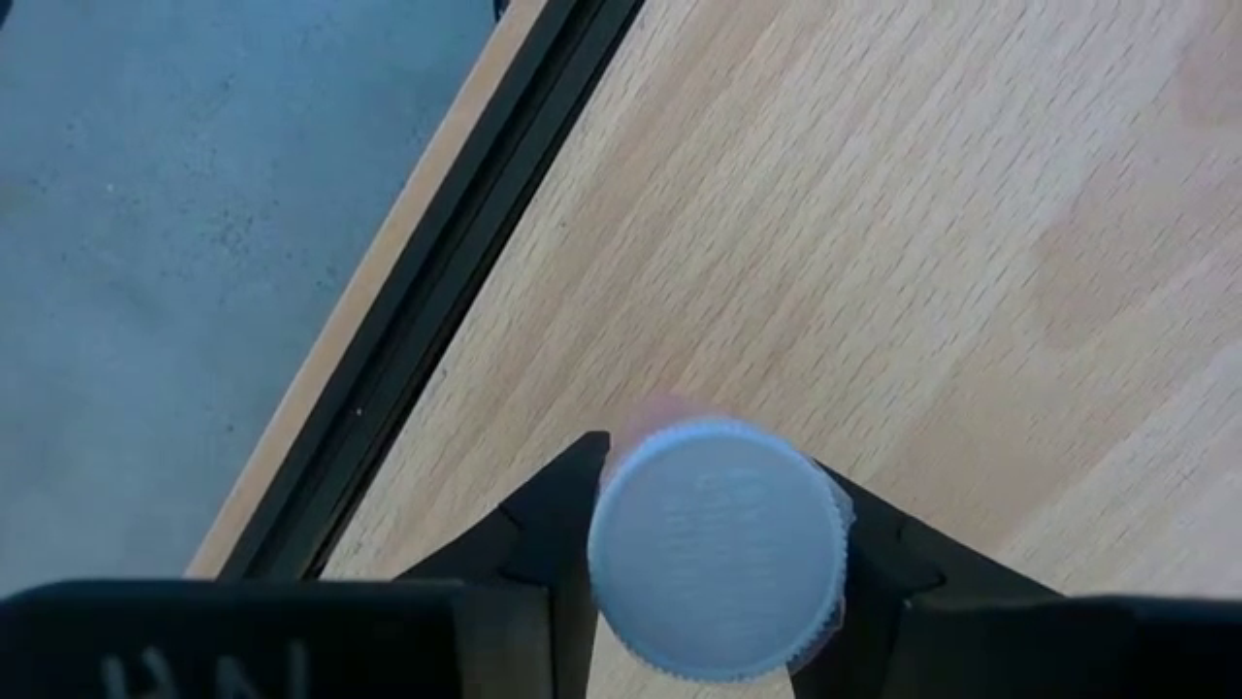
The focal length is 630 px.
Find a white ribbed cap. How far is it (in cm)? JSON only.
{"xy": [722, 513], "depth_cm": 6.1}
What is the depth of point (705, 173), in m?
0.131
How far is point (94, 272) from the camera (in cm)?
107.0
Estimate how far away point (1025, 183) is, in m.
0.124
